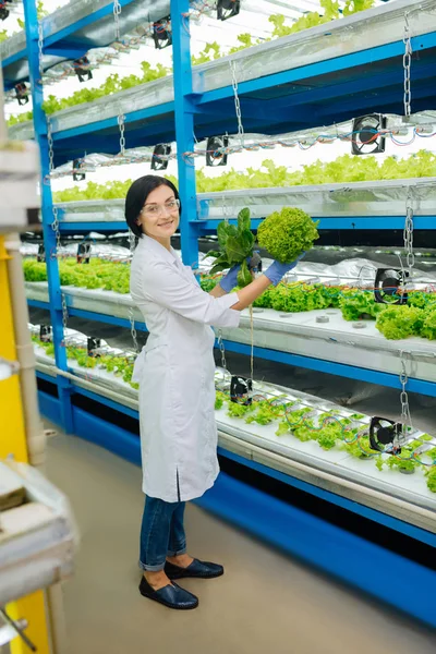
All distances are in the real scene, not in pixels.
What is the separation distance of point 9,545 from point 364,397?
8.39 ft

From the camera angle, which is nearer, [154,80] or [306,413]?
[306,413]

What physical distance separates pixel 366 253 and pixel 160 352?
1.46m

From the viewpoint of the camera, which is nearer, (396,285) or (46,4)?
(396,285)

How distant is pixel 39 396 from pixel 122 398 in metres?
1.71

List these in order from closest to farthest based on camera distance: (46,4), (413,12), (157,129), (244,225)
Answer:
(413,12), (244,225), (157,129), (46,4)

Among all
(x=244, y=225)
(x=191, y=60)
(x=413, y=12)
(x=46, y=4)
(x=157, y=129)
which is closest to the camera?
(x=413, y=12)

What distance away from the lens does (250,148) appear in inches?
116

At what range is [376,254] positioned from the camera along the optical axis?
133 inches

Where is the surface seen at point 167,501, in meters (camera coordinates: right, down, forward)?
(-0.23, 0.78, 2.71)

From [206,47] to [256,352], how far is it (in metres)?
1.85

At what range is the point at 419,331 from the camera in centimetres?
262

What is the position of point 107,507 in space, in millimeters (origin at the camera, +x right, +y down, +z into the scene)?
(-674, 1100, 3699)

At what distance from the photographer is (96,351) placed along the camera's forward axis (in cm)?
466

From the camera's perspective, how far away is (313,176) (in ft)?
9.82

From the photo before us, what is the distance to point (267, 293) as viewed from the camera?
133 inches

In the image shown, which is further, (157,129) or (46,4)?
(46,4)

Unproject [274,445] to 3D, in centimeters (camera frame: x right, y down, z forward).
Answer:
(29, 61, 311)

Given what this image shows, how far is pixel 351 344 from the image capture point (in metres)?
2.78

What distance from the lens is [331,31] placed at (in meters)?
2.58

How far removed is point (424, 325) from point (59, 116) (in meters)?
3.32

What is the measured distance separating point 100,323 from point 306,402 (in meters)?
2.96

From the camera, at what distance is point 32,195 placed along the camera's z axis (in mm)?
931
